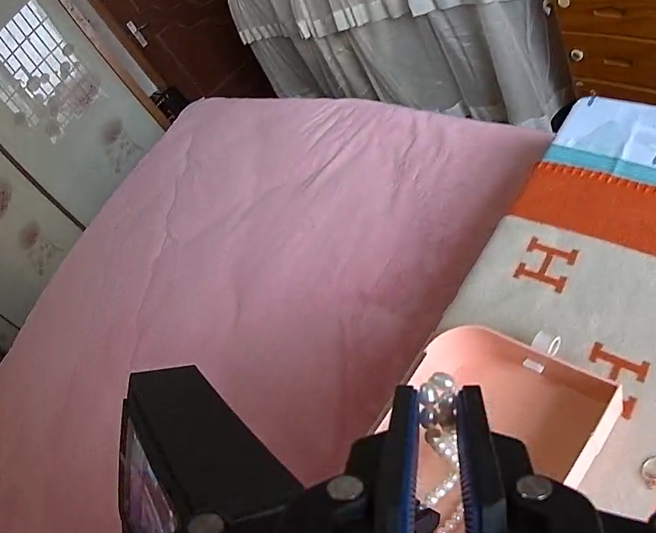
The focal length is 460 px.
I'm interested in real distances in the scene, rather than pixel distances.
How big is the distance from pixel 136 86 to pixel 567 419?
252.4cm

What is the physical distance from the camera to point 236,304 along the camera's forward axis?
30.46 inches

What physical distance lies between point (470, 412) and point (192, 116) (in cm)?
173.1

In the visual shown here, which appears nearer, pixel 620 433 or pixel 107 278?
pixel 620 433

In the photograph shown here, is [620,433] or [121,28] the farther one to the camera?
[121,28]

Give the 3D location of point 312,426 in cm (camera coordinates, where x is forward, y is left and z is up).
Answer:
(54.0, 2.5, -19.6)

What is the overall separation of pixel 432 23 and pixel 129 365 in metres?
1.186

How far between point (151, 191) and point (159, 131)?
1.135 metres

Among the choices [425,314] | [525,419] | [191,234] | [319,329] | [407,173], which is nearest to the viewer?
[525,419]

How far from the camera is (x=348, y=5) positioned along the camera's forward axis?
132.3cm

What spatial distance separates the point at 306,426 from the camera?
1.792 ft

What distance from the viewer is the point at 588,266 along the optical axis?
0.315 metres

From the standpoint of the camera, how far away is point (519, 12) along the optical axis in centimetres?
102.8

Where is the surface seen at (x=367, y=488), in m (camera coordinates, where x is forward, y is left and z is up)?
(0.082, -0.006, -0.044)

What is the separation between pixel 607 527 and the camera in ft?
0.195

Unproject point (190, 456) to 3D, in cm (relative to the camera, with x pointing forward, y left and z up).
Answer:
(12.6, 4.4, -5.6)

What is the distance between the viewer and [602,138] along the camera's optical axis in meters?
0.380

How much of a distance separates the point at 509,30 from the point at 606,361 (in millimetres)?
1083

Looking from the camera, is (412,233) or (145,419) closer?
(145,419)

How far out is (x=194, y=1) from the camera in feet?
8.690

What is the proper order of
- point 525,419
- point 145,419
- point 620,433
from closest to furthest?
1. point 145,419
2. point 620,433
3. point 525,419

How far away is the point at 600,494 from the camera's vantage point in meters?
0.220

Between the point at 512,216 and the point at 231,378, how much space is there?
18.95 inches
